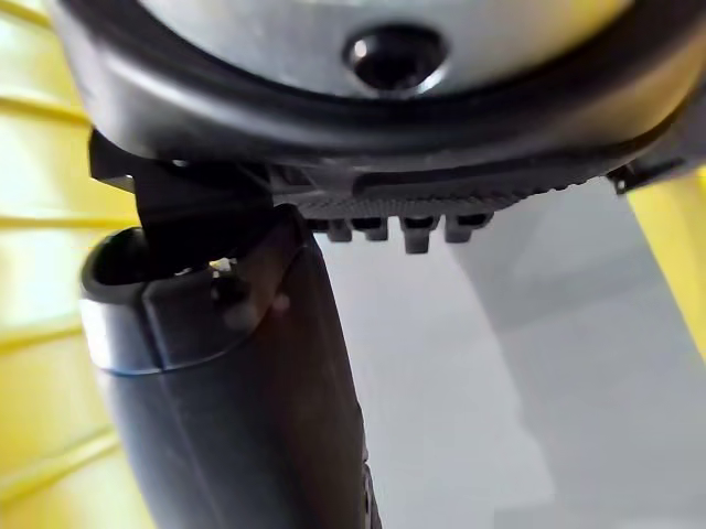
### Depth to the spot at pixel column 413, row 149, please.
about 5.6 centimeters

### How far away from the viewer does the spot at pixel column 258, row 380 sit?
about 5.8 centimeters

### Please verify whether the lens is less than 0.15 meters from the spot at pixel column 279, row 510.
yep

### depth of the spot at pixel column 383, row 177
about 6.8 centimeters

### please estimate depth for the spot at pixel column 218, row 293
about 5.3 centimeters

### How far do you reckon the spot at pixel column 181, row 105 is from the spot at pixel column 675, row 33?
about 7.6 centimeters

